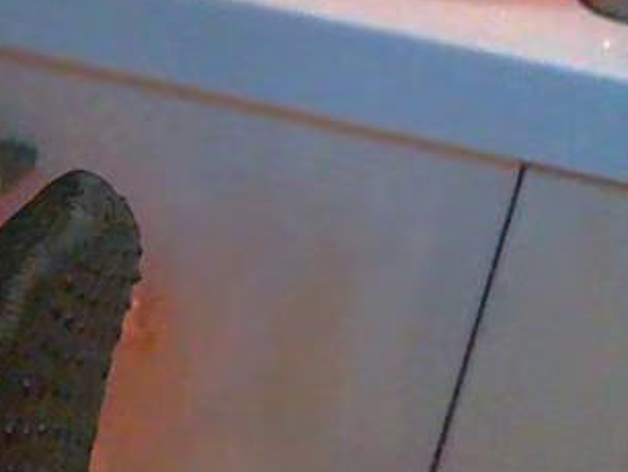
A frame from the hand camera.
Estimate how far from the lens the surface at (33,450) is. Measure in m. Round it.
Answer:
0.08 m.
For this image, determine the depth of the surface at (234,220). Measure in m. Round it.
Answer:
0.34 m.
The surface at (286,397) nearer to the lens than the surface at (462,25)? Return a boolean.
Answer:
False
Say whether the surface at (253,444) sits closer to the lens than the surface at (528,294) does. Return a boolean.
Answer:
False
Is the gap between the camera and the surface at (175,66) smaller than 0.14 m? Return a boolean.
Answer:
False
